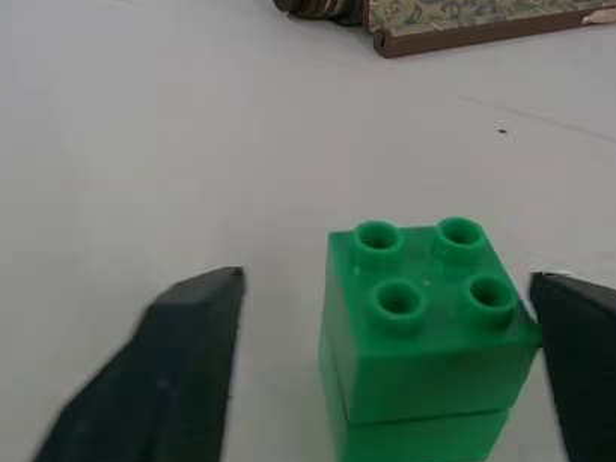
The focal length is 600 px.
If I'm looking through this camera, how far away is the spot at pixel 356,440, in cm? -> ~11.0 cm.
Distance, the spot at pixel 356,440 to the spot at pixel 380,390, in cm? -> ~1.6 cm.
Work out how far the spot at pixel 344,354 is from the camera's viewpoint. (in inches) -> ~4.3 in.
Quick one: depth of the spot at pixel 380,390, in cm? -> ~10.1 cm.
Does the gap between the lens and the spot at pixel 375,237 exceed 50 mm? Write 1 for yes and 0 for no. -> 1
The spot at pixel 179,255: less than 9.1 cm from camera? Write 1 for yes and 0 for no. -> 0
